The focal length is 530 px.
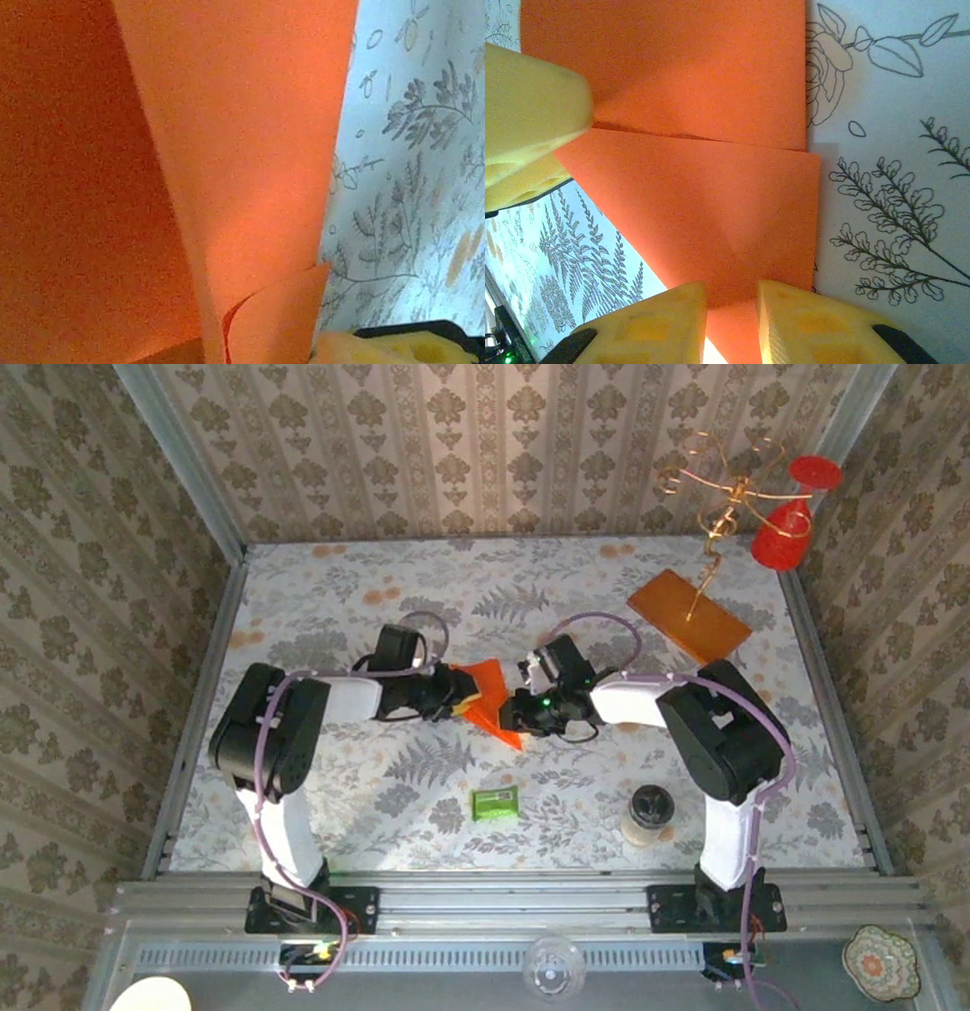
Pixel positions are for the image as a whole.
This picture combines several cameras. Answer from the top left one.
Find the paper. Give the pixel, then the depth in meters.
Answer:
(95, 114), 0.077 meters

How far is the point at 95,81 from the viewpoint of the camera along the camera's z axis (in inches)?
2.97

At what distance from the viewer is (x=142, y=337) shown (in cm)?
10.0

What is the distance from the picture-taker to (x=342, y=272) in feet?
0.574

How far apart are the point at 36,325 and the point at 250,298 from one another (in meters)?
0.059

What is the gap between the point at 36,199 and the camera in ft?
0.243

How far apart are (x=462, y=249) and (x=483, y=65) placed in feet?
0.437

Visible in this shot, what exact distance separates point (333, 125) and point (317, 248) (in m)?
0.037

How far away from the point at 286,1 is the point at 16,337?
0.252 ft

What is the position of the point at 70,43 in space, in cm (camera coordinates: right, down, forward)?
(-2.3, -1.9, 7.0)

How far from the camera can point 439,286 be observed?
307mm

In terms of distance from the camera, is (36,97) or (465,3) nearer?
(36,97)

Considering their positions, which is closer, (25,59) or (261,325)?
(25,59)

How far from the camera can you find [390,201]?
0.193 metres

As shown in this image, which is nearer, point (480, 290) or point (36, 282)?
point (36, 282)

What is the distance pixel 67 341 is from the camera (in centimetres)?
8.6

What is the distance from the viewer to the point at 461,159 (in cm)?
25.8

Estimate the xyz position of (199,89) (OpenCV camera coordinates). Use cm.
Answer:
(-0.8, -1.6, 9.3)
